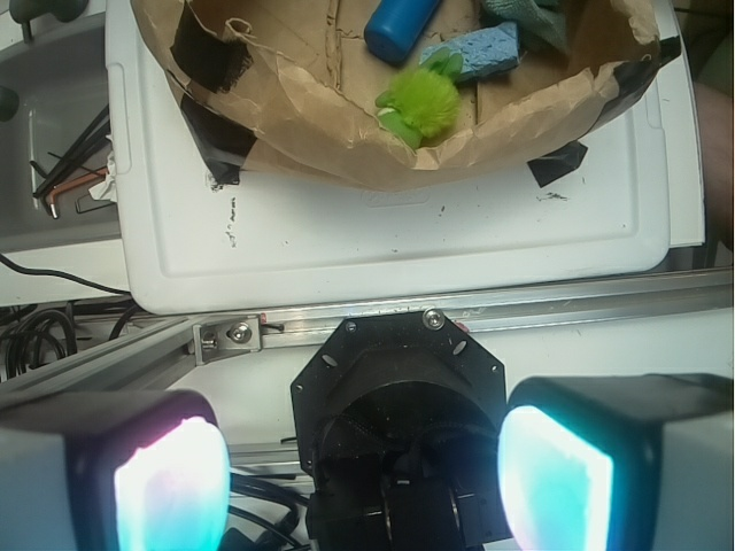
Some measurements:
[INFO] the surface at (268, 433) depth value: 27.3 cm
[INFO] the surface at (252, 365) depth value: 27.6 cm
[INFO] the surface at (291, 521) depth value: 26.7 cm
[INFO] the surface at (291, 486) depth value: 26.9 cm
[INFO] the surface at (22, 346) depth value: 28.9 cm
[INFO] the surface at (286, 440) depth value: 27.1 cm
